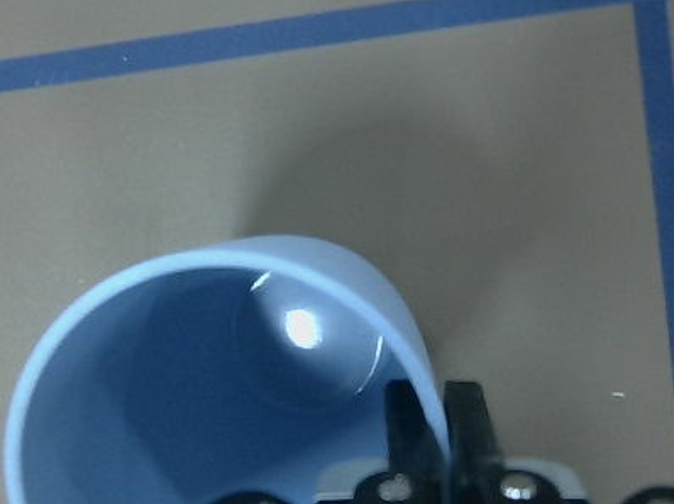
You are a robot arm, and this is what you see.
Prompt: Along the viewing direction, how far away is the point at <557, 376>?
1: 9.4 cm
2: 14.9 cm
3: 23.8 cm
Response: 3

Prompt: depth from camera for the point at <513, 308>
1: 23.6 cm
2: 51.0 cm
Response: 1

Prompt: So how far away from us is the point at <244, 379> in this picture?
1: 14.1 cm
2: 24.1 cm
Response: 2

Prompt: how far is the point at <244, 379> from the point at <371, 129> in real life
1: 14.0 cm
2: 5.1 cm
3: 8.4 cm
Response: 3

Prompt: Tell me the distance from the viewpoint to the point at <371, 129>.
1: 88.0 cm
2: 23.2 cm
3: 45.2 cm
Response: 2

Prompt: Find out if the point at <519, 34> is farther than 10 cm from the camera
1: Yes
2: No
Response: 1

